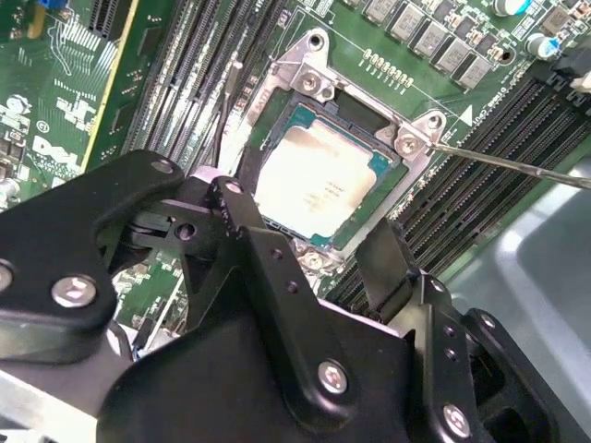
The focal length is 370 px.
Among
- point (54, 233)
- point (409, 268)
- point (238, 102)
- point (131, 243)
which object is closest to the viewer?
point (54, 233)

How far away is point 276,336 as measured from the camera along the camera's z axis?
0.07 m

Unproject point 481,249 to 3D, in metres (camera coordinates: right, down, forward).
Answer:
(0.091, 0.015, 0.177)

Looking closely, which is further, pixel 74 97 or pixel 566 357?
pixel 74 97

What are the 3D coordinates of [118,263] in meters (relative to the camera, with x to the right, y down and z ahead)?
(-0.043, 0.011, 0.090)

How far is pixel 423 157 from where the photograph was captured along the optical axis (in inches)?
6.02

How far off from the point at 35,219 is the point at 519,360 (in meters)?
0.12

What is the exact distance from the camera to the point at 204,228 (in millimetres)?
101

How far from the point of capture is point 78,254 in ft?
0.21

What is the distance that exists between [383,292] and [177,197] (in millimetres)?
73

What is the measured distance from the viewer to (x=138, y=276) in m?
0.20

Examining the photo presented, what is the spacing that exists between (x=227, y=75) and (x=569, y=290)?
6.08 inches

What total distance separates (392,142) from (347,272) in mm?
72

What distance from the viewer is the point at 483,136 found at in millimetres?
144

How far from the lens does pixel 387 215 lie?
0.557ft

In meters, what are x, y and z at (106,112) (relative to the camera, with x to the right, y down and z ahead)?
(-0.062, -0.036, 0.120)

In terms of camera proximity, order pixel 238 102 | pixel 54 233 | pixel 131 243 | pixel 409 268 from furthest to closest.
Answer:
pixel 238 102, pixel 409 268, pixel 131 243, pixel 54 233

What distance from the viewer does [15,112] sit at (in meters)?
0.15

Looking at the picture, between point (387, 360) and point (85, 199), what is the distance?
74 millimetres

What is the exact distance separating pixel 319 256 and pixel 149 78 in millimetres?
107

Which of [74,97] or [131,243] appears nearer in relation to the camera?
[131,243]

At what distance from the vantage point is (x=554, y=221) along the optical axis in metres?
0.16

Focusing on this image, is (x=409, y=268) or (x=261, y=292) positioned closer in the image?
(x=261, y=292)
